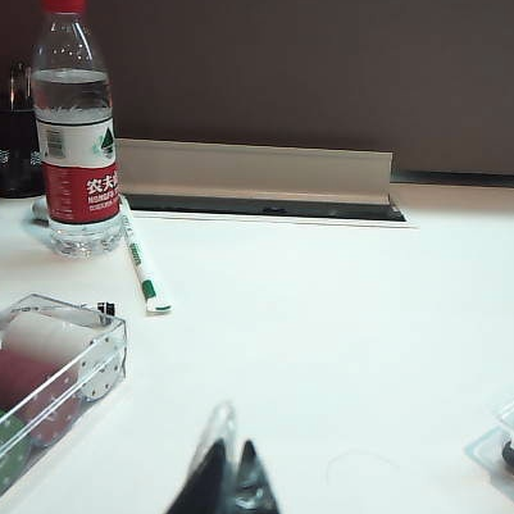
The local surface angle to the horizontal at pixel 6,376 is 16 deg.
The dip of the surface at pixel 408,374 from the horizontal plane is 0 deg.
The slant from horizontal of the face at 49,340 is 21 deg.
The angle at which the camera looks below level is 26 deg.
